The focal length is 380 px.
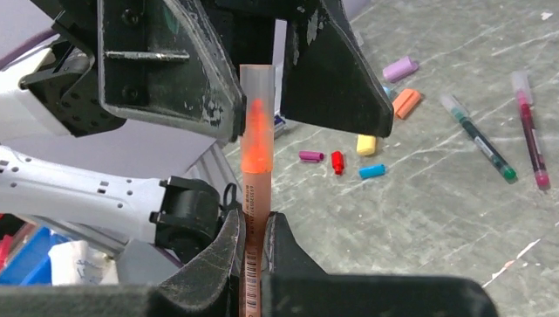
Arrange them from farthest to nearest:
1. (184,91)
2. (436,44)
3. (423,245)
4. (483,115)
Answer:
(436,44)
(483,115)
(423,245)
(184,91)

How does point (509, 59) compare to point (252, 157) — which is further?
point (509, 59)

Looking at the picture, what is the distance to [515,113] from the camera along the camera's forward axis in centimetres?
39.5

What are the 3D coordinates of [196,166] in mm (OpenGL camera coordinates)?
(-166, -16, -757)

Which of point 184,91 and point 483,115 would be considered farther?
point 483,115

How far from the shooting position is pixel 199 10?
0.128 meters

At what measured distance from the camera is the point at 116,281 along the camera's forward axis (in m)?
0.688

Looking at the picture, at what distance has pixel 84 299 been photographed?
0.032 m

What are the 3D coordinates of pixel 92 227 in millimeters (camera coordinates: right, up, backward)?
(-352, -130, -704)

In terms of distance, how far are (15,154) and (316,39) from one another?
39.1 cm

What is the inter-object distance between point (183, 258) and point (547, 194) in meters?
0.381

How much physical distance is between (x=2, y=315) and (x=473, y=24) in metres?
0.586

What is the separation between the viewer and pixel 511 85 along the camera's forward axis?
1.373 ft

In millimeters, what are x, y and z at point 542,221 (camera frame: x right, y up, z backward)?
(227, -54, -322)

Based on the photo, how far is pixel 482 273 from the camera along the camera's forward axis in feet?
1.074

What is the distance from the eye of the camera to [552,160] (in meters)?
0.345

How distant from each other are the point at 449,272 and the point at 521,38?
0.962 ft

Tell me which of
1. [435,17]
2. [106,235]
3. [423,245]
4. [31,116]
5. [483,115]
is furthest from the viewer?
[106,235]

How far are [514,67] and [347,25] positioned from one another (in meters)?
0.348

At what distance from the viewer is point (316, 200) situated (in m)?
0.504

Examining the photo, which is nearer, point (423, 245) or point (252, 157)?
point (252, 157)

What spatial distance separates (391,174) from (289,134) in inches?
8.56

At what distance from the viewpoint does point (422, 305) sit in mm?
32
